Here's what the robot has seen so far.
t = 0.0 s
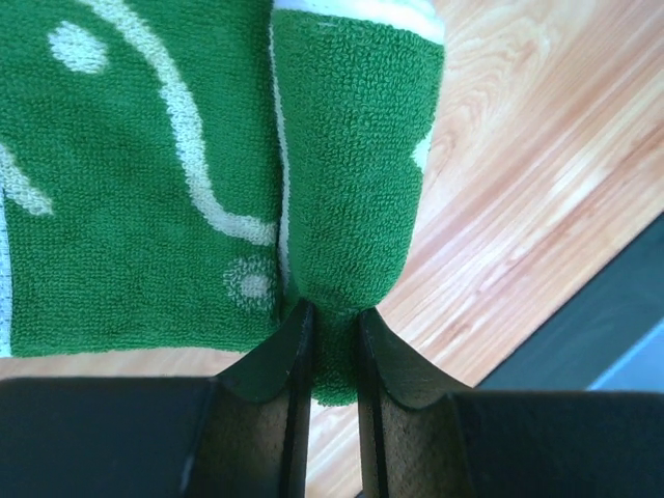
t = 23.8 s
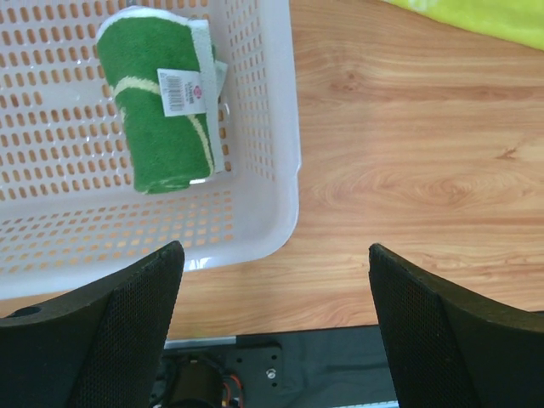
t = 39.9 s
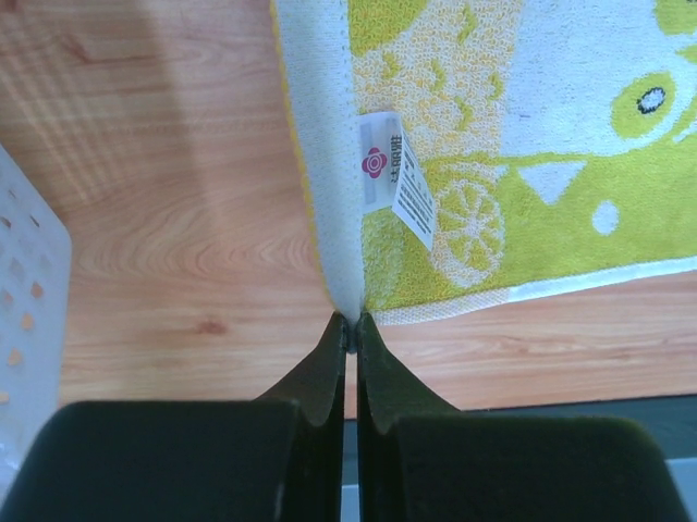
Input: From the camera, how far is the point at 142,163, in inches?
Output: 6.3
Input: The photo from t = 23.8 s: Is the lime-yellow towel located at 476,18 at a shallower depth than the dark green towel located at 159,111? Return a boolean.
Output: False
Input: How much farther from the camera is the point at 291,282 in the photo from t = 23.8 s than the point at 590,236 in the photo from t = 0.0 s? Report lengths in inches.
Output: 4.7
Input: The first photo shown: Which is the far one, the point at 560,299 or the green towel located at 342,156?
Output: point at 560,299
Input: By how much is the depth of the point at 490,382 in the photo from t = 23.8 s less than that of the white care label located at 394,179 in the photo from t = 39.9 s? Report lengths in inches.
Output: 3.2
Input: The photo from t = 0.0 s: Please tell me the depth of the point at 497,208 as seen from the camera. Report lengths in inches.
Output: 8.1
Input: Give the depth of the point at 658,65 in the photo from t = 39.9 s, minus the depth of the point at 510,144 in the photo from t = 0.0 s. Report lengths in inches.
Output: -1.9
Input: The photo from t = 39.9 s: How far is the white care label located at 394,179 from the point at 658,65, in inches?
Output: 3.8
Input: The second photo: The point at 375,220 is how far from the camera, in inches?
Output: 14.1
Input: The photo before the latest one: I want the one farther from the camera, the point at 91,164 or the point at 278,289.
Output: point at 278,289
